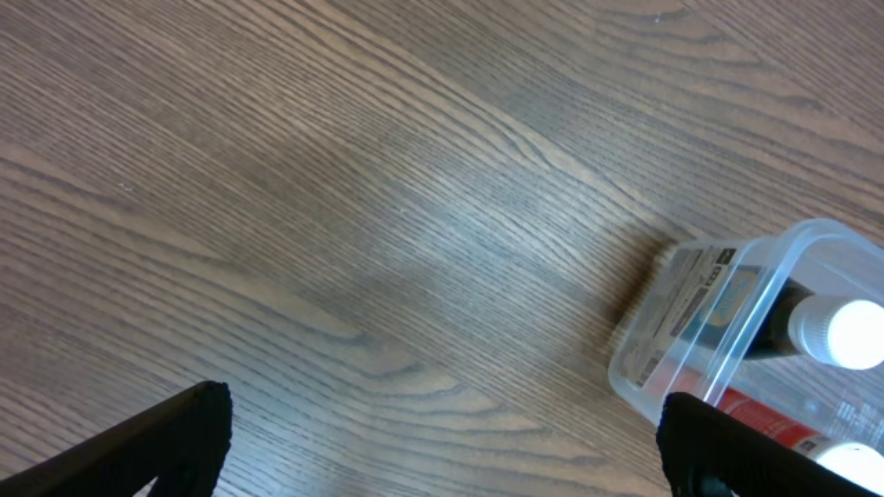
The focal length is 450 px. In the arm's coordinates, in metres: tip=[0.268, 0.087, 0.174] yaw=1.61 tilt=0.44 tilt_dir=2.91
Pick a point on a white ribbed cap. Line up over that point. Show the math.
White ribbed cap: at (836, 323)
Where the gripper would land: (405, 295)
Offset right in the image ~ 0.172 m
Offset up in the image ~ 0.002 m
Image right, in the arm's axes = (cos(yaw), sin(yaw)) = (cos(1.61), sin(1.61)) = (-0.039, 0.999)
Image up, in the arm's axes = (-sin(yaw), cos(yaw)) = (-0.999, -0.039)
Move = offset right * image right + offset up * image up = 0.172 * (-0.039, 0.999) + 0.002 * (-0.999, -0.039) = (-0.009, 0.172) m
New position = tip + move = (0.268, 0.087) + (-0.009, 0.172) = (0.259, 0.259) m
Distance to move = sqrt((-0.009)**2 + 0.172**2) = 0.172 m
Lined up before the move (within 0.02 m)? 0.172 >= 0.02, so no
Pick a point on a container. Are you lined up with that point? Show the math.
Container: at (692, 325)
Where the gripper would land: (405, 295)
Offset right in the image ~ 0.143 m
Offset up in the image ~ -0.008 m
Image right, in the arm's axes = (cos(yaw), sin(yaw)) = (cos(1.61), sin(1.61)) = (-0.039, 0.999)
Image up, in the arm's axes = (-sin(yaw), cos(yaw)) = (-0.999, -0.039)
Move = offset right * image right + offset up * image up = 0.143 * (-0.039, 0.999) + (-0.008) * (-0.999, -0.039) = (0.002, 0.143) m
New position = tip + move = (0.268, 0.087) + (0.002, 0.143) = (0.270, 0.230) m
Distance to move = sqrt(0.002**2 + 0.143**2) = 0.143 m
Lined up (within 0.02 m)? 0.143 >= 0.02, so no
